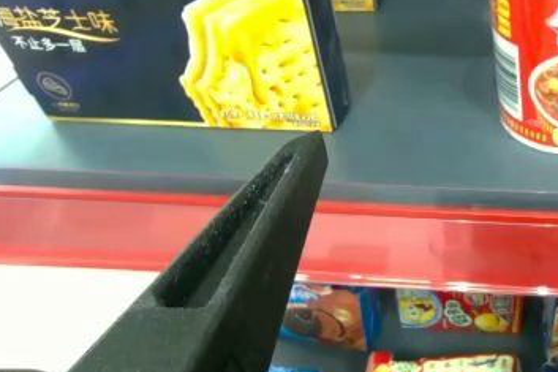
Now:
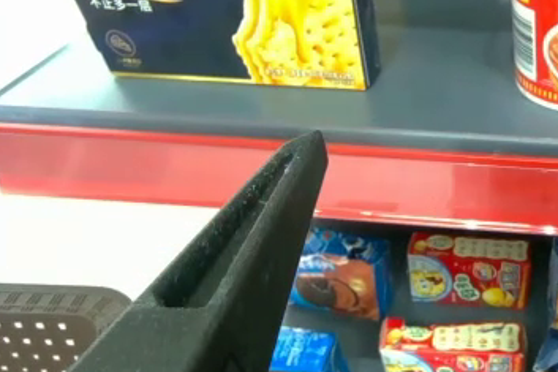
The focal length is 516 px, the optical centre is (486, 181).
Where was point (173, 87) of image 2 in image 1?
[116, 134]
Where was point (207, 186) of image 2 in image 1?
[162, 247]
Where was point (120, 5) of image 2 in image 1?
[49, 45]
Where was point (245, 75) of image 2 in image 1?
[198, 118]
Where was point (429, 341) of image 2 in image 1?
out of view
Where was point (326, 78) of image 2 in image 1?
[288, 120]
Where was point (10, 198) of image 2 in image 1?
out of view
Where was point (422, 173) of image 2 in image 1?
[395, 230]
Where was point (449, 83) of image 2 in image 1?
[426, 121]
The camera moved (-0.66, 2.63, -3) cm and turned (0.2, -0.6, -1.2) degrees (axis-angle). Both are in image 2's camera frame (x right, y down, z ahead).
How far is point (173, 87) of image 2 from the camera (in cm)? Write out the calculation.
Match in image 1: (116, 134)
Lens distortion: too large to triangulate
Estimated depth ≈ 29.2 cm
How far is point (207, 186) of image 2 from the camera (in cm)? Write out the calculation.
Match in image 1: (162, 247)
Lens distortion: small
Without the rotation = (162, 247) rotated by (-0.2, 0.6, 1.2) degrees = (168, 242)
Disparity in y = 242 − 186 = 56 px
Pixels from centre = 242 − 181 = 61 px
Depth = (focal length × move down − pixels from centre × move ahead) / disparity = (516 × 2.63 − 61 × (-3)) / 56 = (1357.08 − (-183)) / 56 = 1540.08 / 56 = 27.5 cm
